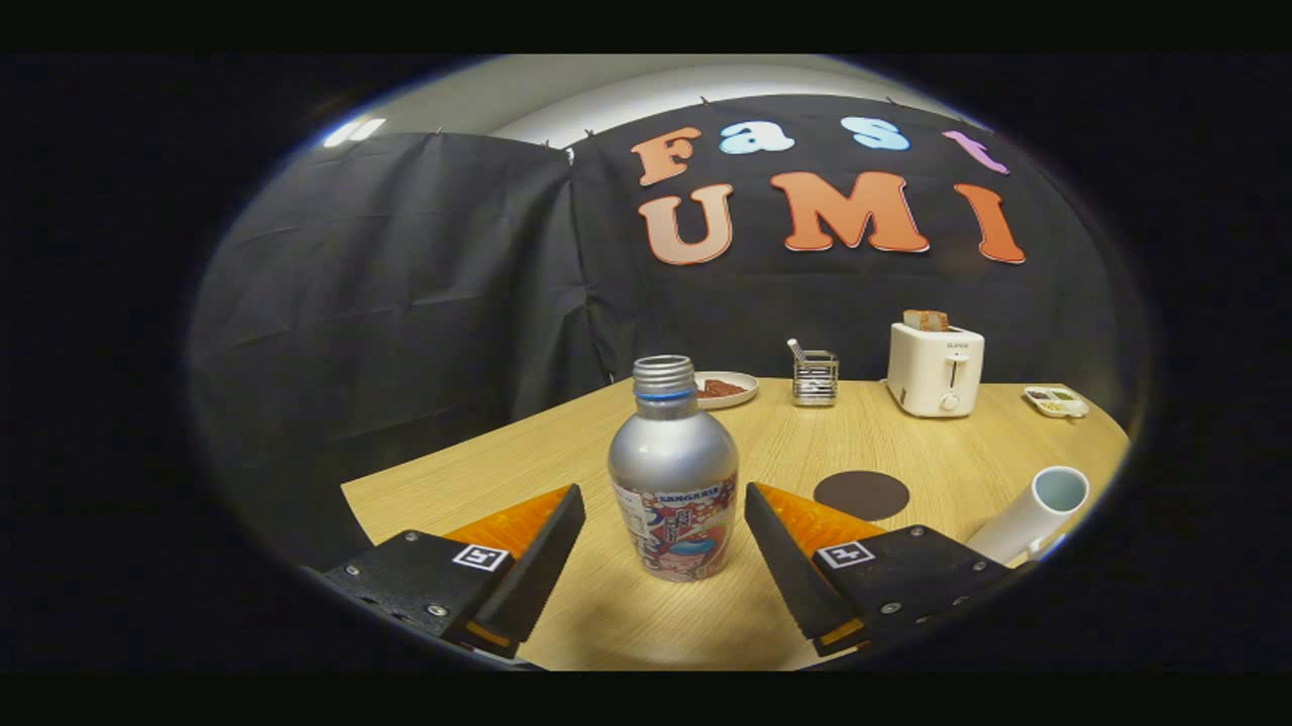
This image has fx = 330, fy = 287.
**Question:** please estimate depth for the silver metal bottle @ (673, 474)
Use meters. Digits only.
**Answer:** 0.155

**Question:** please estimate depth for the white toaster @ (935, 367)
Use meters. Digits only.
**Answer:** 0.384

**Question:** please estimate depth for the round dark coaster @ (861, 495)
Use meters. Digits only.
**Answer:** 0.272

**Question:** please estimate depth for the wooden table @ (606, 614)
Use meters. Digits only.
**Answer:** 0.161

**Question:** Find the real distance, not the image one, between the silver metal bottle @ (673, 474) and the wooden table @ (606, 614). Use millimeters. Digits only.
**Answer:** 133

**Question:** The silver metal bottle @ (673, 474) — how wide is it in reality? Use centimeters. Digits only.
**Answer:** 6.9

